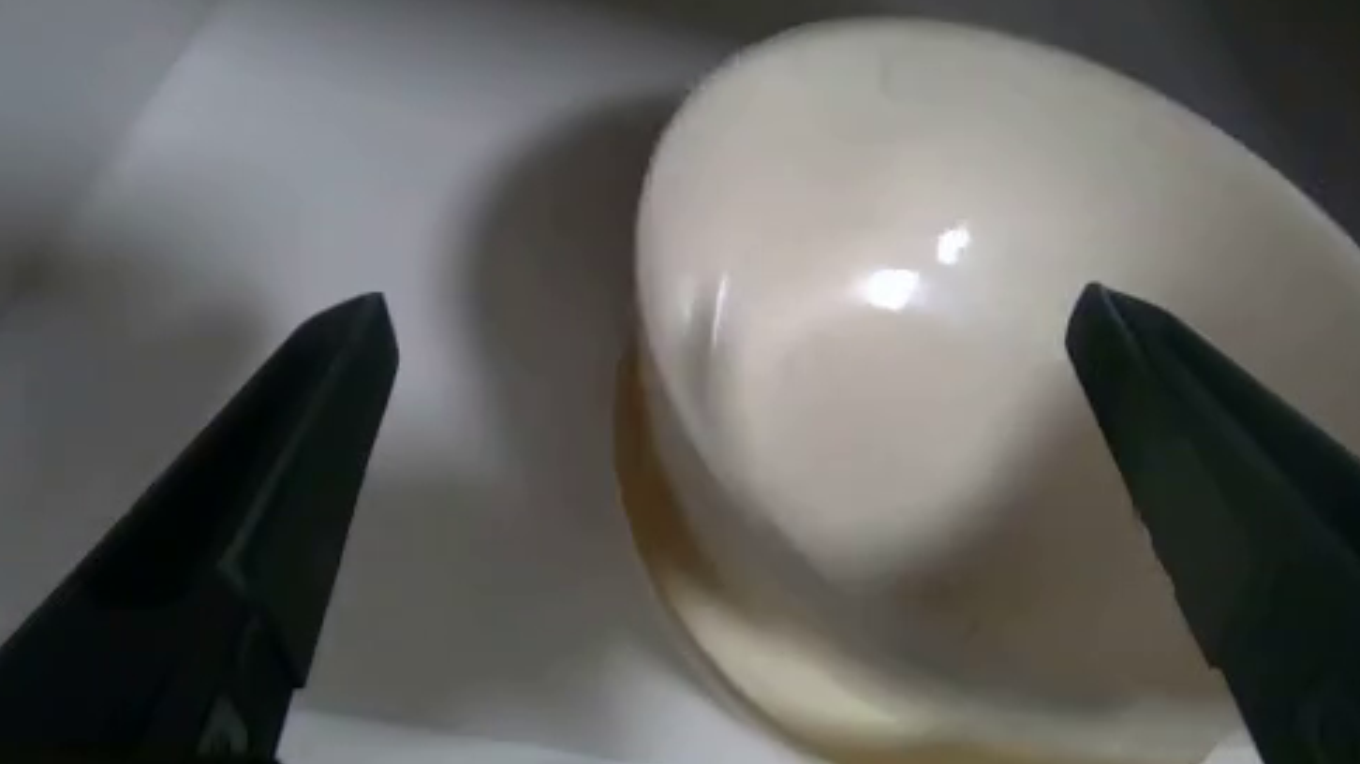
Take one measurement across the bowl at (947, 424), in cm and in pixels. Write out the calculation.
Physical size ≈ 15.8 cm
Edge pixels: (683, 629), (1275, 172)
Size in the image = √((1275 - 683)² + (629 - 172)²) = 748 px
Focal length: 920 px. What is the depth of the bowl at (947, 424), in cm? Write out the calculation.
Depth = focal length · physical size / size in the image = 920 · 15.8 / 748 = 19.4 cm
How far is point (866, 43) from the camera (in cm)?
20.8
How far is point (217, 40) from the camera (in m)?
0.253
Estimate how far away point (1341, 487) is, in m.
0.085
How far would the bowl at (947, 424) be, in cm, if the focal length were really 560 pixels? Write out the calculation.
Depth = focal length · physical size / size in the image = 560 · 15.8 / 748 = 11.8 cm
